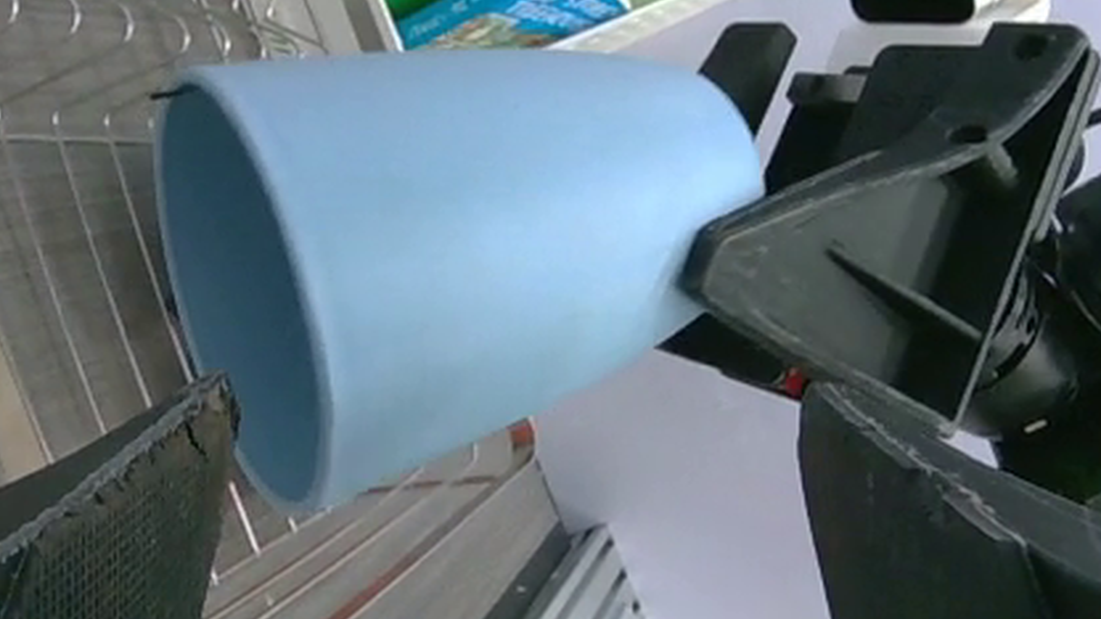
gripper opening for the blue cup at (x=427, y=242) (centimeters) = 6.5
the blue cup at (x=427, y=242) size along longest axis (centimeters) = 9.6
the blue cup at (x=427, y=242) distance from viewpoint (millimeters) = 153
